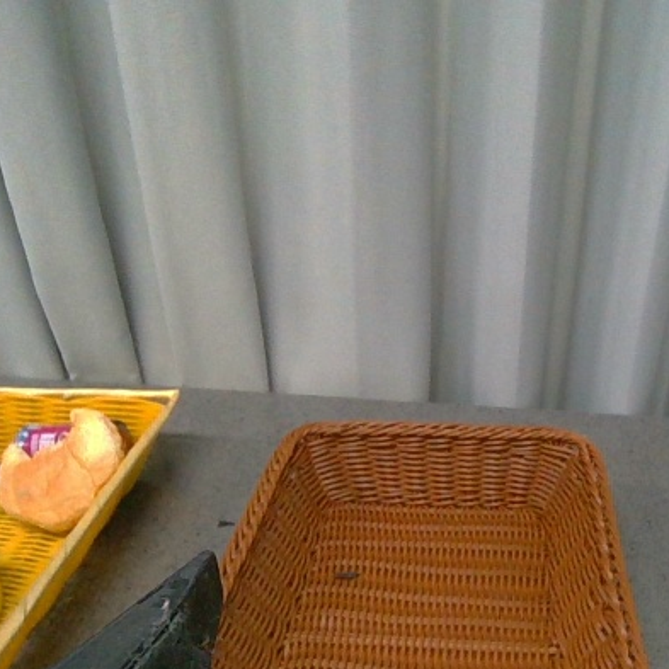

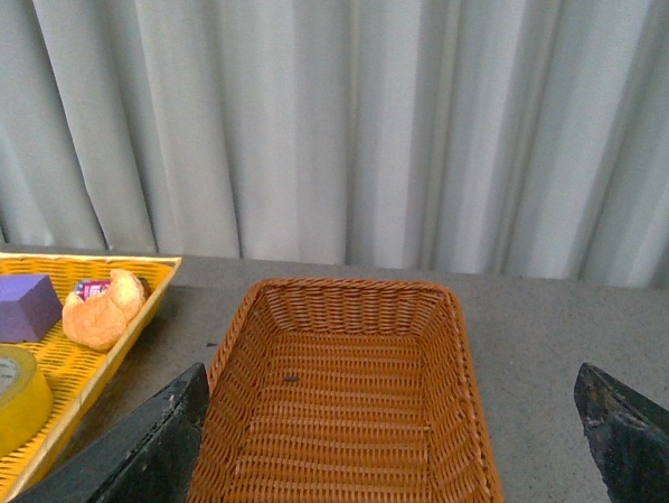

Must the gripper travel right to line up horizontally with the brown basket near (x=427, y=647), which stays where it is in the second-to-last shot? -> No.
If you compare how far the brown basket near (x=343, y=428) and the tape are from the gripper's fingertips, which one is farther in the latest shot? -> The tape.
